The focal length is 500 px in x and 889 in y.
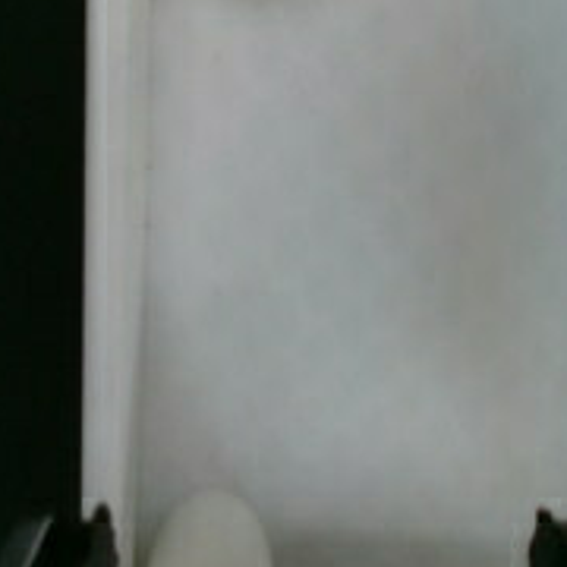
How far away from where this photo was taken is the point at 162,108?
11.2 centimetres

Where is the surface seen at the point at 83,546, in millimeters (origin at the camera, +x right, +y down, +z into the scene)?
(-30, 22, 75)

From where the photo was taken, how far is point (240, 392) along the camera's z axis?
0.123m

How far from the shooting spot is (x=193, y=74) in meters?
0.111

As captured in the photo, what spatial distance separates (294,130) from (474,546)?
8.1 centimetres

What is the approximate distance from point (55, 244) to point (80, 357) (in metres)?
0.016

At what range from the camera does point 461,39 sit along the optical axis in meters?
0.116

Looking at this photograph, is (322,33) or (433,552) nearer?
(322,33)

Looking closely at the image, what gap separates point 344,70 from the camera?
0.375ft

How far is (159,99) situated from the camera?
111 millimetres

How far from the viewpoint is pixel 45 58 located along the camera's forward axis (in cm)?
10.9

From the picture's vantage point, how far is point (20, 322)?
0.117 metres

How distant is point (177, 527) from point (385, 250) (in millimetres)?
64

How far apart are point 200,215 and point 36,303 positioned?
0.130 feet

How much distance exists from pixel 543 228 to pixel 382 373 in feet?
0.147

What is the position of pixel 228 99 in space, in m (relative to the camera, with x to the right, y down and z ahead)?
(-0.012, -0.023, 0.113)

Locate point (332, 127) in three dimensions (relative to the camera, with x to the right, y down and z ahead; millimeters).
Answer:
(11, -20, 116)

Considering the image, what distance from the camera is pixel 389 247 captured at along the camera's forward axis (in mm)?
121

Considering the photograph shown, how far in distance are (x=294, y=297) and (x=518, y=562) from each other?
7.7 centimetres

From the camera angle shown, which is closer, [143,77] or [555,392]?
[143,77]
